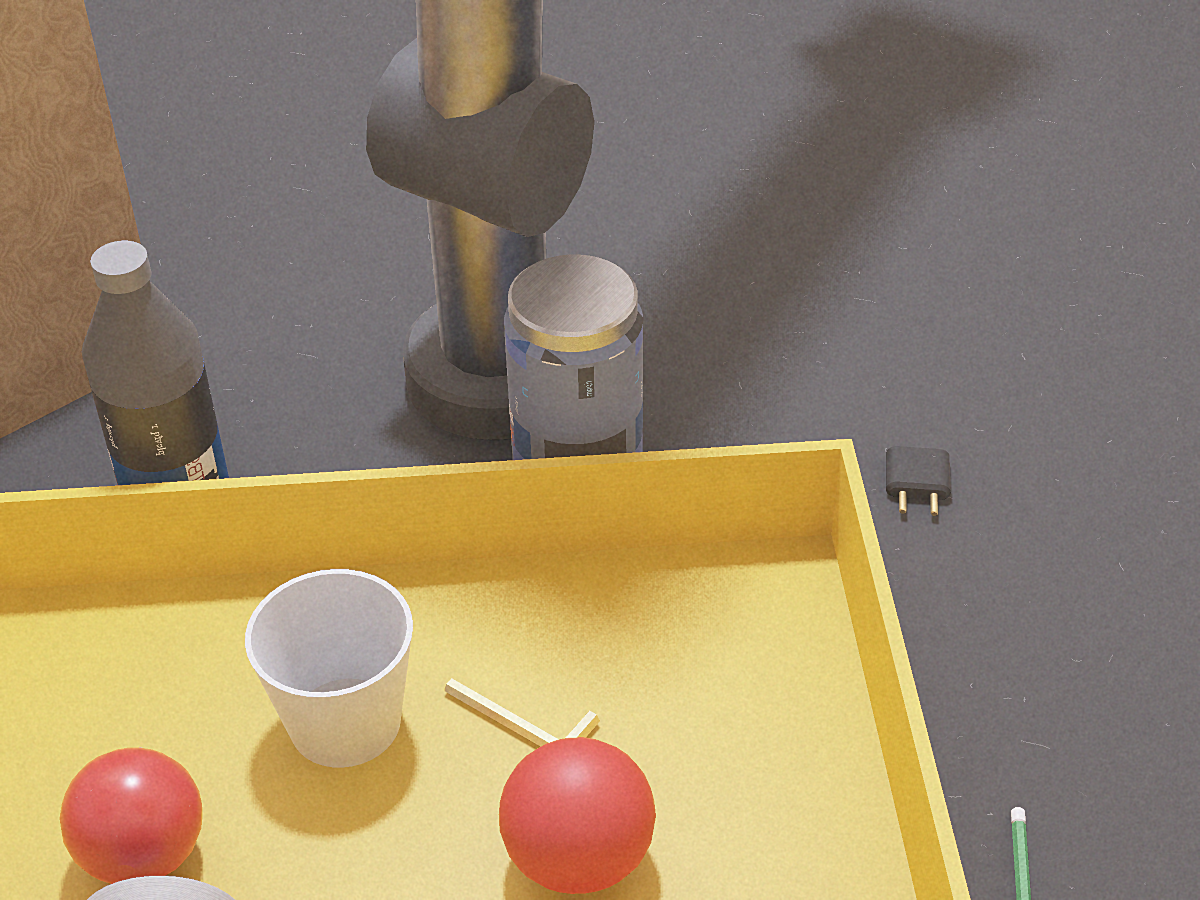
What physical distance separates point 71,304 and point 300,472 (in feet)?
0.595

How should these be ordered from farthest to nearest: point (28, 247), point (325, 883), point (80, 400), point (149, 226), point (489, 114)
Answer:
1. point (149, 226)
2. point (80, 400)
3. point (28, 247)
4. point (489, 114)
5. point (325, 883)

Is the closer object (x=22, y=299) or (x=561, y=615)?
(x=561, y=615)

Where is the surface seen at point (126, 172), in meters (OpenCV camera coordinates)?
(-0.360, -0.211, 1.388)

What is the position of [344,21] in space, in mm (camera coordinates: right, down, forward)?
(-216, -362, 1543)

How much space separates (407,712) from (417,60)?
1.221ft

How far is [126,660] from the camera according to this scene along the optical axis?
3.406ft

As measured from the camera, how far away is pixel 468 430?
116.2 cm

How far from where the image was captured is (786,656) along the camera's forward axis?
1034mm

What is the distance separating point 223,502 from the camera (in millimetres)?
1043

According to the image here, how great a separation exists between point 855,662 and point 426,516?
26.0cm

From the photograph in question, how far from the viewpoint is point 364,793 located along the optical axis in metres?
0.970

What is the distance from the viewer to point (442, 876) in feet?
3.059

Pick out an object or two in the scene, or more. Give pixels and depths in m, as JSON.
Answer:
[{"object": "jar", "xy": [574, 359], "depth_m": 1.029}, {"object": "bottle", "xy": [148, 377], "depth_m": 1.004}]

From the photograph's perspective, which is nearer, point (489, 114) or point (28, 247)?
point (489, 114)

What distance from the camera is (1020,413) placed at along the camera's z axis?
3.875 ft

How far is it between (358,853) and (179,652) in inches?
7.00

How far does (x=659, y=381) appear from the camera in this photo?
1.208 meters
